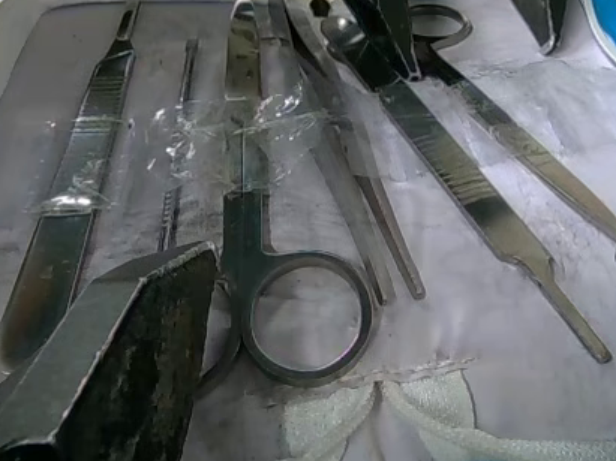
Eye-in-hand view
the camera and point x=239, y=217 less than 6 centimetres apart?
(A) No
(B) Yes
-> A
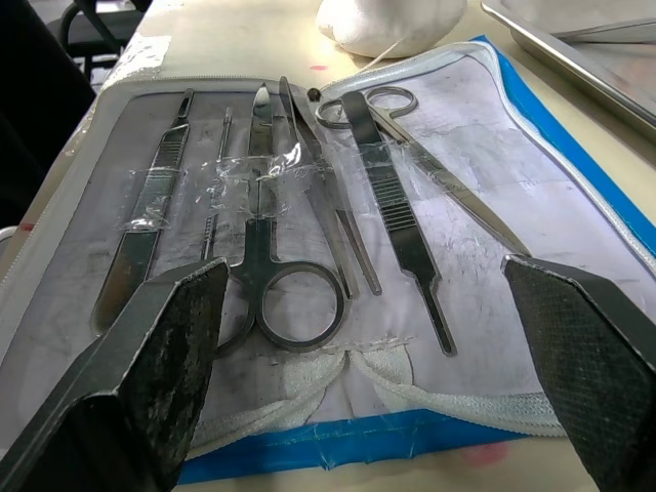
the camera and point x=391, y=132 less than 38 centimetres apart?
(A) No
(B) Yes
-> B
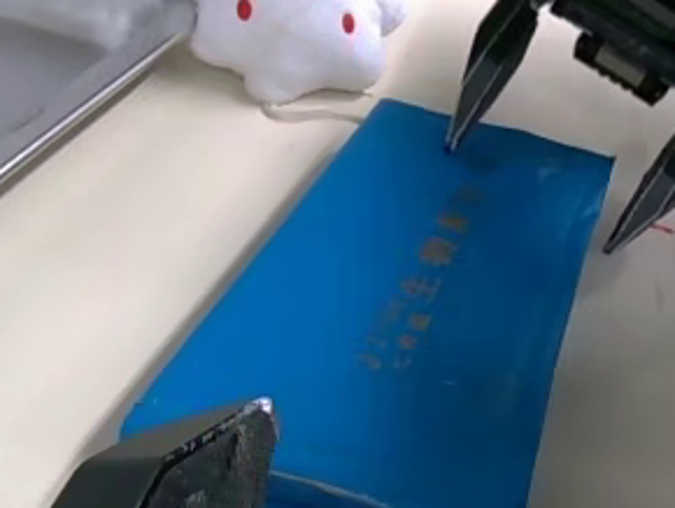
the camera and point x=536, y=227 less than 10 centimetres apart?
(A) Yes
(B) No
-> B
